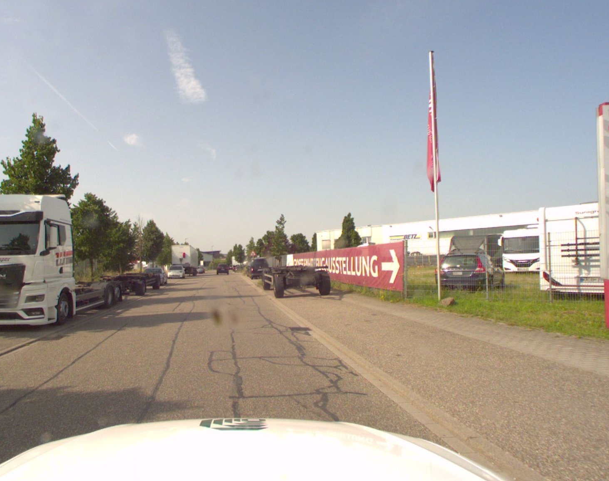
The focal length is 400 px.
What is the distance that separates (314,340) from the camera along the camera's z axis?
27.4ft

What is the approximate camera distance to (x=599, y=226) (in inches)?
326

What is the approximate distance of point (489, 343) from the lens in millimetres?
7399

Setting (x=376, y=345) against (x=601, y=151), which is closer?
(x=376, y=345)

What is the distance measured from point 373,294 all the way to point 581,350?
10.0 meters

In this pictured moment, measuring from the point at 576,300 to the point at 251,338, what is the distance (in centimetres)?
908

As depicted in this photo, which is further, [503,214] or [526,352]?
[503,214]

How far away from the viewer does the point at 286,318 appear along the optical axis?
11624 millimetres

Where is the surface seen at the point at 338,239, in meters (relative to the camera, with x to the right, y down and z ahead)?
(4.97, -0.02, 70.84)

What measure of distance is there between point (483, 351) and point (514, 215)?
2750 inches

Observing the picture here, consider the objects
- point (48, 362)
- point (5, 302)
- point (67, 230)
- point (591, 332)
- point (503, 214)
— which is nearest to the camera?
point (48, 362)

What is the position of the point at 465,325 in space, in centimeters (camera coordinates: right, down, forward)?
(328, 181, 928)

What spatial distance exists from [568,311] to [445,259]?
13.1ft

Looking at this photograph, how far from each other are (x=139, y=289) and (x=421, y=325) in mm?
16175

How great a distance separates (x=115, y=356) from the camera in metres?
6.57

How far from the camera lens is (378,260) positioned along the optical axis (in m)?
16.7

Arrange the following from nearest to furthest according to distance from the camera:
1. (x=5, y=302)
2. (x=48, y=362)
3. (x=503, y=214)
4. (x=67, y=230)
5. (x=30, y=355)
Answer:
1. (x=48, y=362)
2. (x=30, y=355)
3. (x=5, y=302)
4. (x=67, y=230)
5. (x=503, y=214)

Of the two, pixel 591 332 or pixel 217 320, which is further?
pixel 217 320

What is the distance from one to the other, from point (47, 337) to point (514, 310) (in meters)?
11.3

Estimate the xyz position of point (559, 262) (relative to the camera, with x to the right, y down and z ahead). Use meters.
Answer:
(7.00, 0.66, 13.11)

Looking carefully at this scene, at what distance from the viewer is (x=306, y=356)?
6833mm

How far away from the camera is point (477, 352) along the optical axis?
6707mm

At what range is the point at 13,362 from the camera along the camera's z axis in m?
6.19
